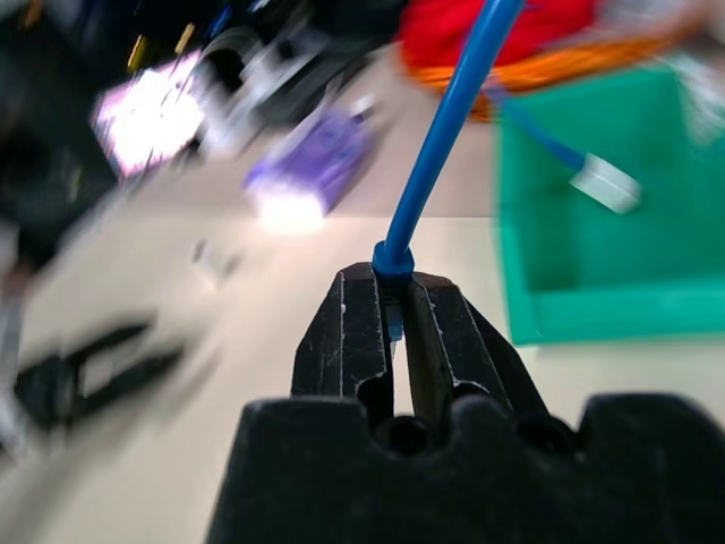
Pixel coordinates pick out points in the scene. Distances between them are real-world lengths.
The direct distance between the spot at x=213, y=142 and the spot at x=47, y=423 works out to 44.7 cm.
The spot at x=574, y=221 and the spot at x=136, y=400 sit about 36.1 cm from each other.
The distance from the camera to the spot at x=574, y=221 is 29.1 cm.
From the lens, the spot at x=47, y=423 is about 31.5 cm away.
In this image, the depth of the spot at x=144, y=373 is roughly 35.5 cm.
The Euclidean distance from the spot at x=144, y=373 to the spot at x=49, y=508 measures 11.2 cm.
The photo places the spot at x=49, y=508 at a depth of 32.4 cm.
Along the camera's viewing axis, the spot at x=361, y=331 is 7.4 cm out.
